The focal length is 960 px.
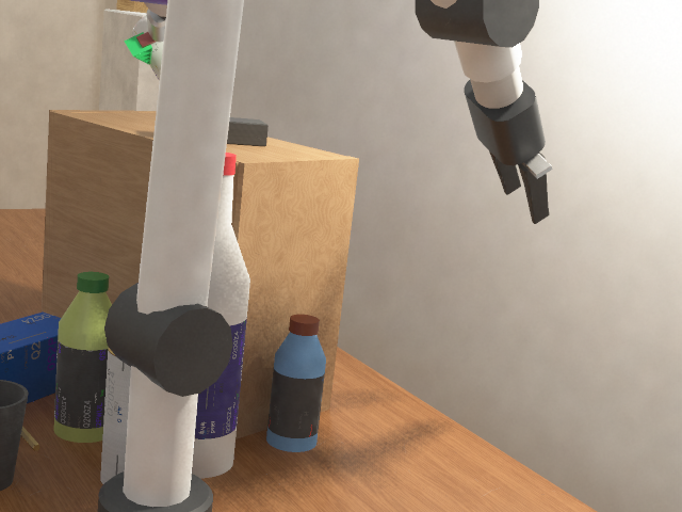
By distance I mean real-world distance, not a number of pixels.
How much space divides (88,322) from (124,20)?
1.545 meters

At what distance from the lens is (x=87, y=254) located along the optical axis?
110.0 cm

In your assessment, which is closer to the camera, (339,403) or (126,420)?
(126,420)

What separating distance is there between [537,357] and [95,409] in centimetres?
60.9

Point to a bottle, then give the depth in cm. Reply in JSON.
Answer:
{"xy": [82, 362], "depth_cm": 92.6}

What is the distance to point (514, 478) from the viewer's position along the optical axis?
97.8cm

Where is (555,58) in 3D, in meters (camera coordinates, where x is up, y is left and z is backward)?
(0.254, -0.276, -1.237)

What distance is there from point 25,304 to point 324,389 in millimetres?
495

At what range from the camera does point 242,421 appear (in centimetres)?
99.5

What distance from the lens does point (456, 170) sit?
4.627 ft

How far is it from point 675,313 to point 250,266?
19.52 inches

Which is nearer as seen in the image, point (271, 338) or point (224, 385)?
point (224, 385)

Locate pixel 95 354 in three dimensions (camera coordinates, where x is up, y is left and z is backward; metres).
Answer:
(-0.095, 0.236, -0.927)

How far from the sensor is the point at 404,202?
4.986ft

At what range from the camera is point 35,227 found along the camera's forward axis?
175.5 cm

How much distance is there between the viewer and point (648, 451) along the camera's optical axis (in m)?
1.137

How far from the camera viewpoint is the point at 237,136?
1024 mm
